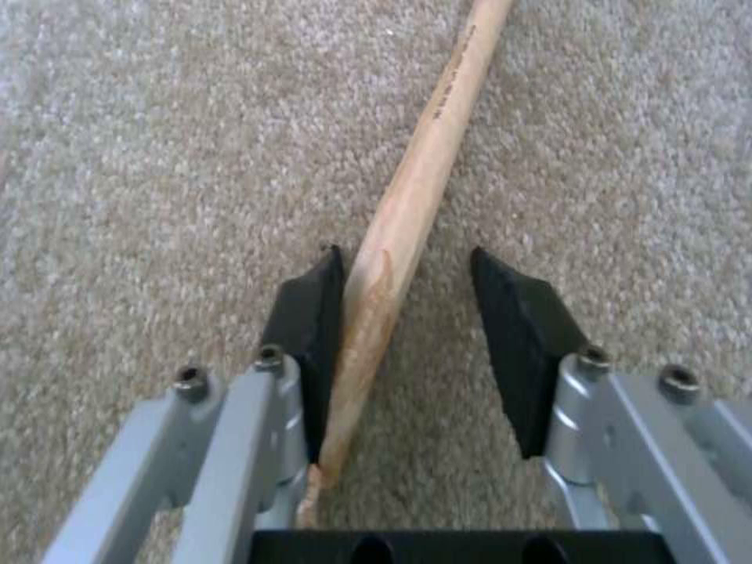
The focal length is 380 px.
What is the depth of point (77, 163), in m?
0.159
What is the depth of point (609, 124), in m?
0.164
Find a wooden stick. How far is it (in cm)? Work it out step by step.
Position in the image: (439, 133)
Endpoints: (360, 245), (417, 266)
Apparent span = √((417 − 360)² + (266 − 245)²) = 61 px
True span ≈ 2.1 cm
Depth = focal length × true span ÷ apparent span = 380 × 2.1 ÷ 61 = 13.1 cm
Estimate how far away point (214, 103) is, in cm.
16.9
